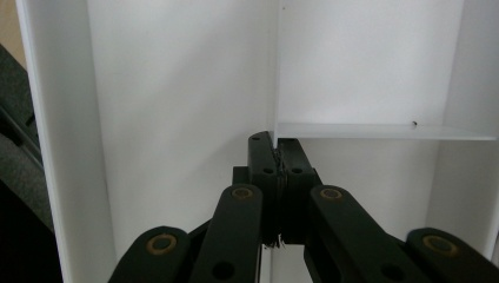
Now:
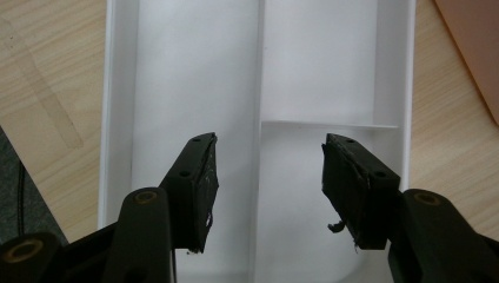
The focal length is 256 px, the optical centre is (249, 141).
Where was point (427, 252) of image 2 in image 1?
on the gripper
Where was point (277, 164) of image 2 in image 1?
hidden
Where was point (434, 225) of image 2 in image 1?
on the gripper
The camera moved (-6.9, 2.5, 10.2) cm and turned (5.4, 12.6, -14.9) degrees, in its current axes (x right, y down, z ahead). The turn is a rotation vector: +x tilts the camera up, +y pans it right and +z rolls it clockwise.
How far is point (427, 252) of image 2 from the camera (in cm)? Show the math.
Match in image 1: it moves with the camera, so can't triangulate
Depth ≈ 5.3 cm
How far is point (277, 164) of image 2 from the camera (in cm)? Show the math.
Match in image 1: hidden, so can't triangulate
Depth ≈ 15.9 cm
